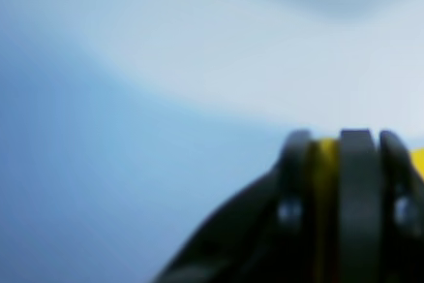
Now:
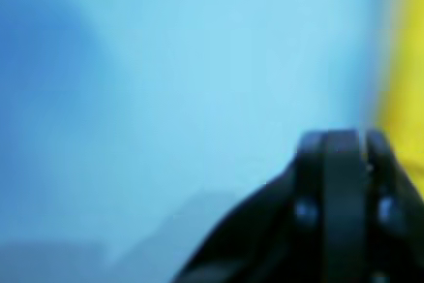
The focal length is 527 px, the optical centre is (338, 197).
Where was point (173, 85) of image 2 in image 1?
out of view
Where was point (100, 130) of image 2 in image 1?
out of view
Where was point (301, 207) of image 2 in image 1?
on the gripper
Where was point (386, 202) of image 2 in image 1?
on the gripper
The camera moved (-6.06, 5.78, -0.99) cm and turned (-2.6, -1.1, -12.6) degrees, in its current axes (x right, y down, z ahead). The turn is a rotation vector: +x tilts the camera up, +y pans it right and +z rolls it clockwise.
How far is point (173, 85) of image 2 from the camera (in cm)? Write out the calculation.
In image 1: out of view, so can't triangulate
Depth ≈ 19.1 cm
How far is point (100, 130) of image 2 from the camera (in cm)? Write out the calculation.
In image 1: out of view, so can't triangulate
Depth ≈ 19.3 cm
